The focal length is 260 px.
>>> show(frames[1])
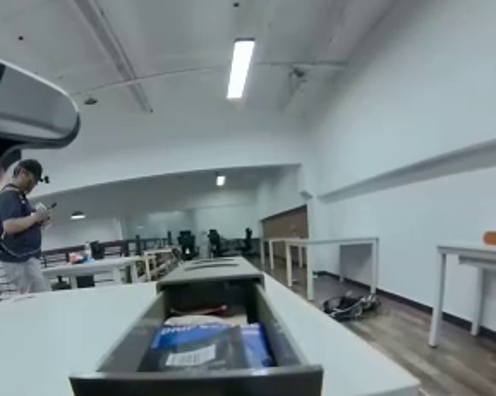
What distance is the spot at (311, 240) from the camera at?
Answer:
10.1 ft
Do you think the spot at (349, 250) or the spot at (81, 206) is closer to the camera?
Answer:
the spot at (349, 250)
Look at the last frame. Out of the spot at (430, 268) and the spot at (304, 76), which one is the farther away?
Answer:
the spot at (304, 76)
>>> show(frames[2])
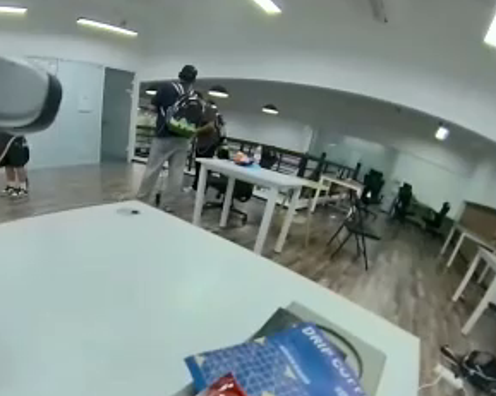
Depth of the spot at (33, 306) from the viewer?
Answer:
0.8 ft
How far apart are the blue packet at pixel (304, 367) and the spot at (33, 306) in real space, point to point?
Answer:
1.0 ft
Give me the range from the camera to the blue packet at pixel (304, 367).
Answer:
0.5 ft
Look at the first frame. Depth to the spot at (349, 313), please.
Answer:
7.2 ft
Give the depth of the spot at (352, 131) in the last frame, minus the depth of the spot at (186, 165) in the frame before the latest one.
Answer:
4.3 ft
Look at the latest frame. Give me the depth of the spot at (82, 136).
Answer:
17.2 ft
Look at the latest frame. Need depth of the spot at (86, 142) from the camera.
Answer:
17.5 ft
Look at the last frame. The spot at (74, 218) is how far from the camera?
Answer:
1.7 ft
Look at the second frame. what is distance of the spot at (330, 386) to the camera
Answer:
0.5 ft
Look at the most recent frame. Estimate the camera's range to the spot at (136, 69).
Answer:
19.5 ft
